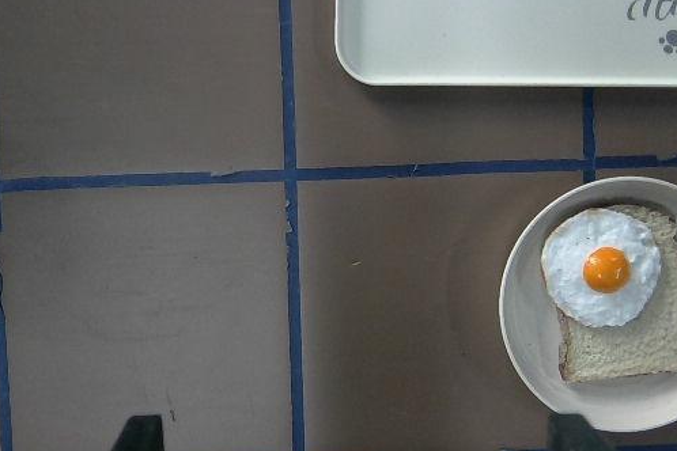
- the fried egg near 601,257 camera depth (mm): 478
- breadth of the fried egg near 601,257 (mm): 91
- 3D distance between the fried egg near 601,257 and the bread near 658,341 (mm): 89
